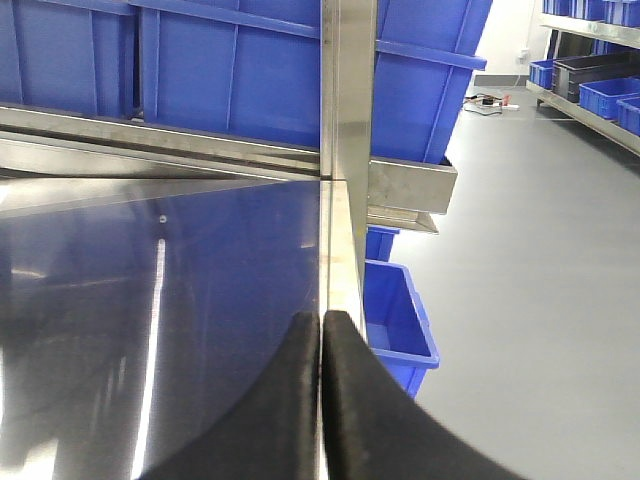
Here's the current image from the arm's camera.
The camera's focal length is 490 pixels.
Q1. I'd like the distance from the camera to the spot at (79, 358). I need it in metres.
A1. about 0.329 m

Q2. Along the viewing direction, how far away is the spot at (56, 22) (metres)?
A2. about 0.628 m

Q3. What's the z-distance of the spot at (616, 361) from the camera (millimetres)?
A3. about 1436 mm

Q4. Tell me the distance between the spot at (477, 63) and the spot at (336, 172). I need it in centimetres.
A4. about 23.4 cm

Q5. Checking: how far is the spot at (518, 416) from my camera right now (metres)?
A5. about 1.254 m

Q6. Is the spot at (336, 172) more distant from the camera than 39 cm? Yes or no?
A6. yes

